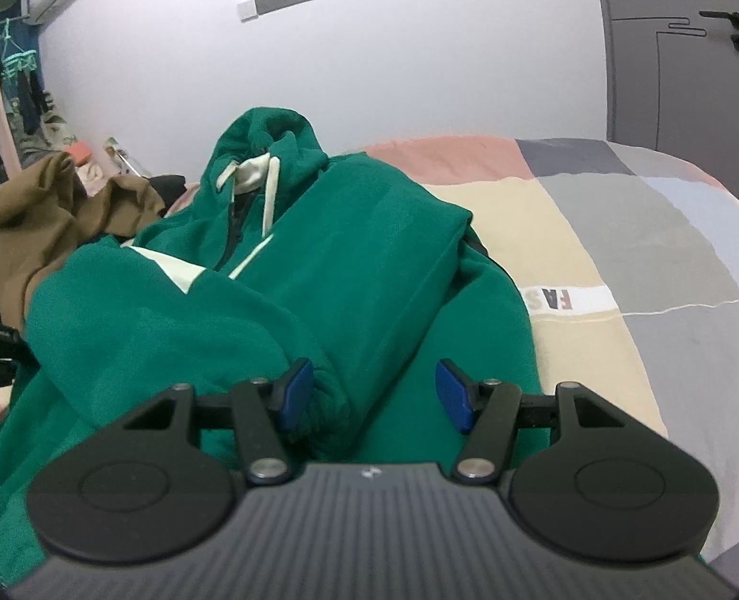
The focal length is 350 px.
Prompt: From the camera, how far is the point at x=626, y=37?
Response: 0.804 m

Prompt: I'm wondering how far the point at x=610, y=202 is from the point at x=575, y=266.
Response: 0.144 m

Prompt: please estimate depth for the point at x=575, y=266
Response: 0.263 m

